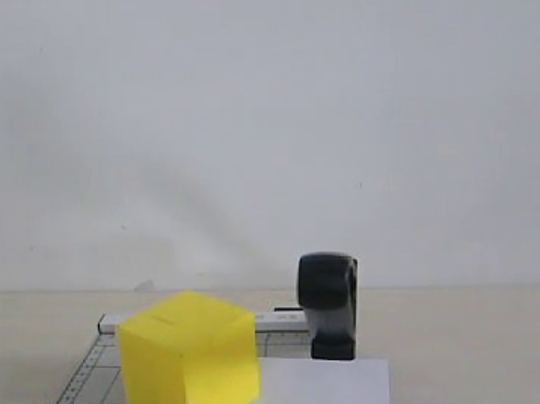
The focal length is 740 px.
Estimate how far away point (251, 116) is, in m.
0.64
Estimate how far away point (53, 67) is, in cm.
64.2
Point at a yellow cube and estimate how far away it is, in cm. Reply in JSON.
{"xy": [187, 350], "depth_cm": 41.0}
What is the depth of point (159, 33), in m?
0.62
